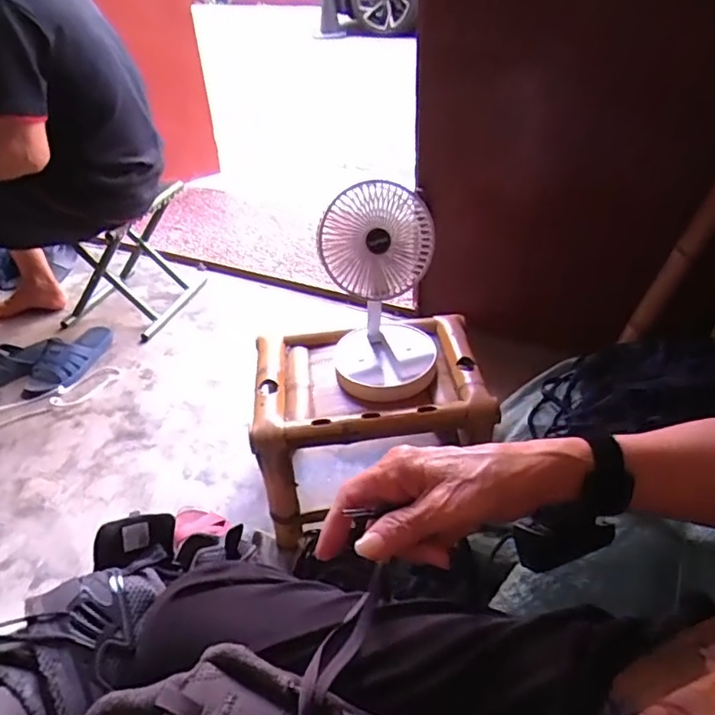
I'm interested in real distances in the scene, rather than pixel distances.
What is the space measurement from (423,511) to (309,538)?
0.658 metres

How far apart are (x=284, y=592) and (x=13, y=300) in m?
1.476

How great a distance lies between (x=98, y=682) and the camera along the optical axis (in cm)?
39.1

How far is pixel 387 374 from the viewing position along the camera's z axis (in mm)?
897

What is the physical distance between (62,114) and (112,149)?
111 millimetres

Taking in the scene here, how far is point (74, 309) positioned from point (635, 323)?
53.46 inches

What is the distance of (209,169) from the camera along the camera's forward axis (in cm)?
243.1

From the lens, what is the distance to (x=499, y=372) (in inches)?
57.47

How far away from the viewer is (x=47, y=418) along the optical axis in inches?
48.77

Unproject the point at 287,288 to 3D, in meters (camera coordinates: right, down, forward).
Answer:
(-0.195, -0.190, 1.595)

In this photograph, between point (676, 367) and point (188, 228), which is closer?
point (676, 367)

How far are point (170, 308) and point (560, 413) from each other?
41.89 inches

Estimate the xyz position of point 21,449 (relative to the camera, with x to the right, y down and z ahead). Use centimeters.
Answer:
(-69.0, 18.8, 117.9)

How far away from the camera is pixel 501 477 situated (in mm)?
344

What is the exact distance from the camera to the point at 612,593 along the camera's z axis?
2.353ft

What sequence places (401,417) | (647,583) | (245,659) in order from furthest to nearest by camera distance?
(401,417) > (647,583) > (245,659)

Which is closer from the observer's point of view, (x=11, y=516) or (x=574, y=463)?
(x=574, y=463)

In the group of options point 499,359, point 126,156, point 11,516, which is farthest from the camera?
point 499,359

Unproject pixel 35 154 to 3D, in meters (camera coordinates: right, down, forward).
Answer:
(-0.606, -0.382, 1.083)

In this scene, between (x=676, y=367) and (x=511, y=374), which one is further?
(x=511, y=374)

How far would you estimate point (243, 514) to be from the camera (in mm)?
1035

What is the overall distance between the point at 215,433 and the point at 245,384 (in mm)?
146

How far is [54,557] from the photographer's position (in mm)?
974
